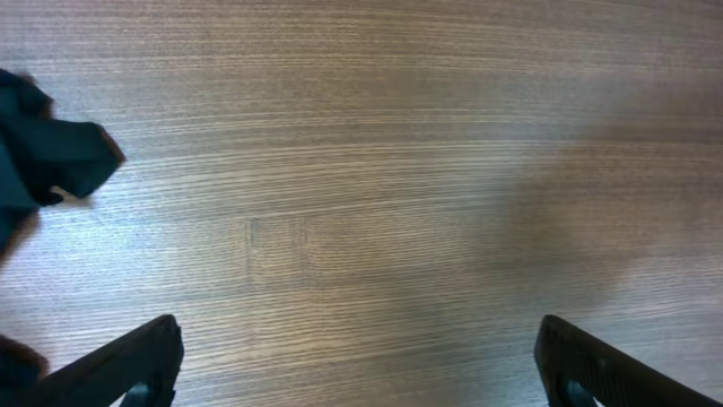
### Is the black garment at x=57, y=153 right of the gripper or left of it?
From what I can see, left.

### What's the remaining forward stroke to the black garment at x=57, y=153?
About 0.130 m.

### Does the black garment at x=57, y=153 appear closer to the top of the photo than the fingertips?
Yes.

